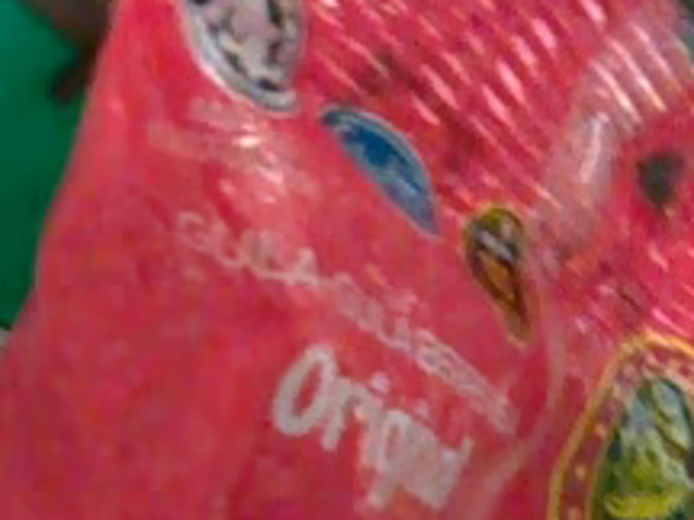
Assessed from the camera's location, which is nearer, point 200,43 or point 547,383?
point 200,43

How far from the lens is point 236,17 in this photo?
0.244 feet

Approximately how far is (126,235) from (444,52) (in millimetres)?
31

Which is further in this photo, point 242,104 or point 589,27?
point 589,27

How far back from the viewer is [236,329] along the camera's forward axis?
0.07m

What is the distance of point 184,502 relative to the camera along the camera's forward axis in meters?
0.07

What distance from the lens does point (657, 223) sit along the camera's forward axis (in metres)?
0.11

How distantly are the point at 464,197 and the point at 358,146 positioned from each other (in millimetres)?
12

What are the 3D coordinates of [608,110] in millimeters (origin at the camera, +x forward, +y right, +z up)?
(99, 22, 13)

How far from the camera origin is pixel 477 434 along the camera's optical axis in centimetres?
8.7

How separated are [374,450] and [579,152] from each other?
3.7 cm

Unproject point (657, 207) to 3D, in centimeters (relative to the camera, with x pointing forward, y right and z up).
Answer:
(10.6, 2.8, 0.5)

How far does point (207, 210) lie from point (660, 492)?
6.5 cm

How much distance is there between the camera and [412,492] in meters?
0.08

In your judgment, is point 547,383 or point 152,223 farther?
point 547,383

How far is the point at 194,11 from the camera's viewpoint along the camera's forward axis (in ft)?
0.24

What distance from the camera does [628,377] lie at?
0.351 feet

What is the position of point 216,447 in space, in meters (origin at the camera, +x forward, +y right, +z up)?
(0.066, -0.008, -0.012)

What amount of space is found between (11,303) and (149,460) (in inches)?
1.01

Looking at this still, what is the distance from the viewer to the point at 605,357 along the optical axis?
0.10m

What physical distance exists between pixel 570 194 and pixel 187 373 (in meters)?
0.04
